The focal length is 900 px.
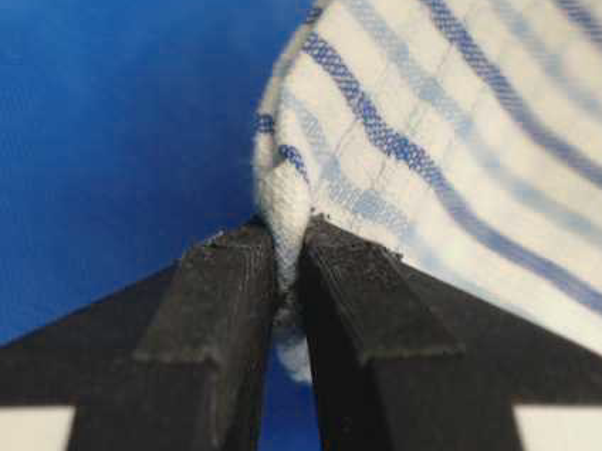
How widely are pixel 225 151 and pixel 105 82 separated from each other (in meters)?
0.035

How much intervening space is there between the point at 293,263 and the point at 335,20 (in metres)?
0.056

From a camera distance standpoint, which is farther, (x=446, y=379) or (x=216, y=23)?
(x=216, y=23)

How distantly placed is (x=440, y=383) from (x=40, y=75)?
16.6 centimetres

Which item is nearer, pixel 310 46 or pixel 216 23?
pixel 310 46

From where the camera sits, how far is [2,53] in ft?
0.721

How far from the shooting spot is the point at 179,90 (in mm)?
218

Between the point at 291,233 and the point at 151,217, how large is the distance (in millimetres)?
65

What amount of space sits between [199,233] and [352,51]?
5.5cm

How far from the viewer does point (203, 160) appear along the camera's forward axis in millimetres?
212

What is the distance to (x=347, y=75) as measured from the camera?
181mm

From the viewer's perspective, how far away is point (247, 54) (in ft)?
0.730

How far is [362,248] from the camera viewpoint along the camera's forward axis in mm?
130

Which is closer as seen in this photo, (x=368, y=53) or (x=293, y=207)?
(x=293, y=207)

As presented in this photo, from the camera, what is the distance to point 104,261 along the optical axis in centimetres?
20.2

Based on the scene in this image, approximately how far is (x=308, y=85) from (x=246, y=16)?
0.059 metres

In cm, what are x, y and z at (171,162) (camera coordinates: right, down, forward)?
(-3.1, -1.5, 21.1)

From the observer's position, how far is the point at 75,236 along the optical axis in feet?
0.669

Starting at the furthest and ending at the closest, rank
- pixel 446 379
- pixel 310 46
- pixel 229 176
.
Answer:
pixel 229 176, pixel 310 46, pixel 446 379

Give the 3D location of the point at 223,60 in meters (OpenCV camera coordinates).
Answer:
(-0.019, -0.041, 0.222)

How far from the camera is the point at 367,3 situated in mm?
184

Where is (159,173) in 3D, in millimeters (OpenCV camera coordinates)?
(-33, -12, 210)

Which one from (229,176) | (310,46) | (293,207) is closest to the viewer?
(293,207)
